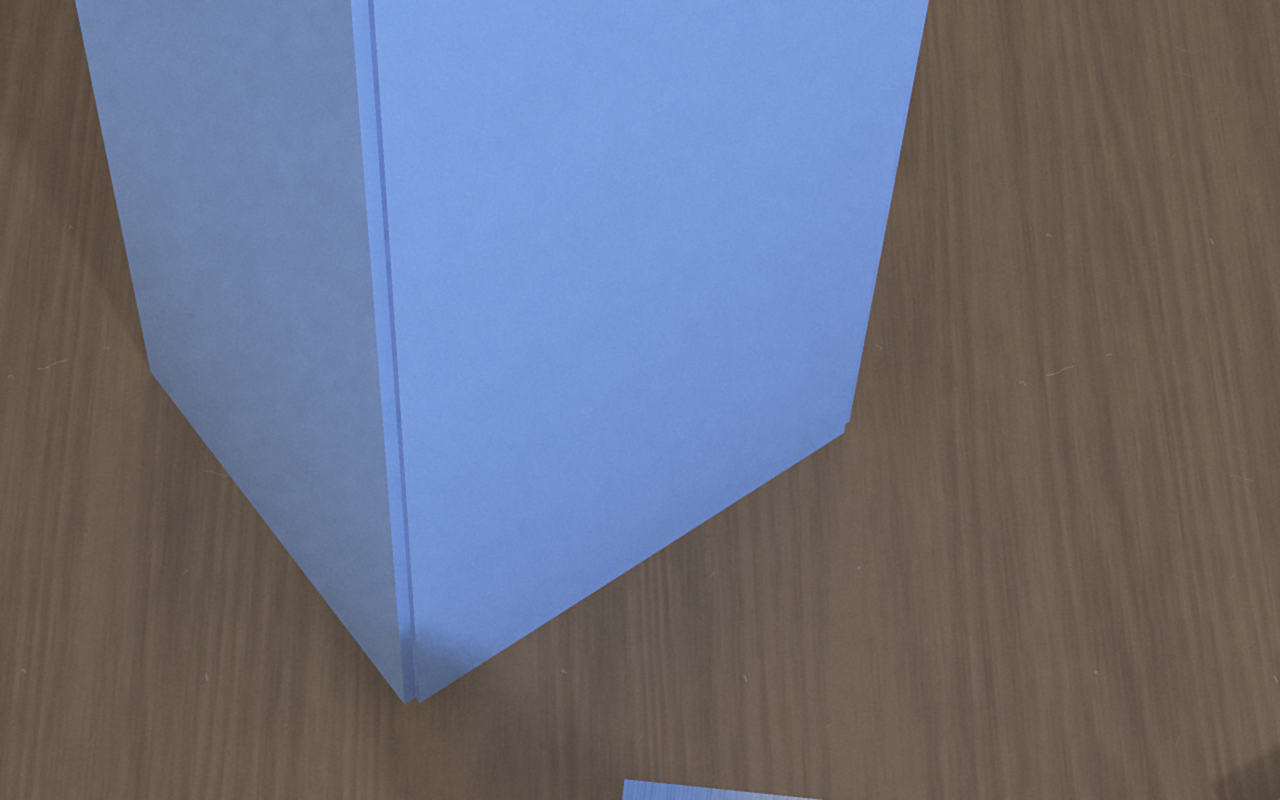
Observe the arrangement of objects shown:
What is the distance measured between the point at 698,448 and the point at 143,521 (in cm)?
27.3

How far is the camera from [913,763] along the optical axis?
1.33 m

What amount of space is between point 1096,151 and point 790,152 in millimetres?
399

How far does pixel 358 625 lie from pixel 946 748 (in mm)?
277

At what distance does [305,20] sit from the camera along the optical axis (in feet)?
3.11

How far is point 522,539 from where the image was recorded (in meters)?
1.27

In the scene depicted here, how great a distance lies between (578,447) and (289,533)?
0.18 metres

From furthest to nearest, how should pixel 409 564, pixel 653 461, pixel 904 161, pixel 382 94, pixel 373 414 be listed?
1. pixel 904 161
2. pixel 653 461
3. pixel 409 564
4. pixel 373 414
5. pixel 382 94

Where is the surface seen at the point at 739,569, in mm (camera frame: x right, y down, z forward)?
(48, 81, 1377)

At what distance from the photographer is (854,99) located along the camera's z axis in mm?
1162

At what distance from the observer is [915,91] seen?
1532mm

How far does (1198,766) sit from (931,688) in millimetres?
128

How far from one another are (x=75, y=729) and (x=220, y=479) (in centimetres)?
14.5

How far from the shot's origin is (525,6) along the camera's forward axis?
3.151 ft

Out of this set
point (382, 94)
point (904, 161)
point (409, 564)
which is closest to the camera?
point (382, 94)

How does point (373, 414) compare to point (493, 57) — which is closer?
point (493, 57)

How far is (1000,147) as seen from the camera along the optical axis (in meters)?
1.51

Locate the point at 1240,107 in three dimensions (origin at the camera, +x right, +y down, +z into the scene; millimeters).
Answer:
(320, -156, 1534)

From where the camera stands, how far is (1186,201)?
59.07 inches

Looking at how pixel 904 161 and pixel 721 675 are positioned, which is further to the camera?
pixel 904 161

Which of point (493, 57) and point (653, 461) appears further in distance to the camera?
point (653, 461)

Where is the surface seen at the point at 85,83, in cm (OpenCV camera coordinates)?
(-29.2, -16.6, 151.5)

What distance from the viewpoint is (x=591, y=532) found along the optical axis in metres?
1.31
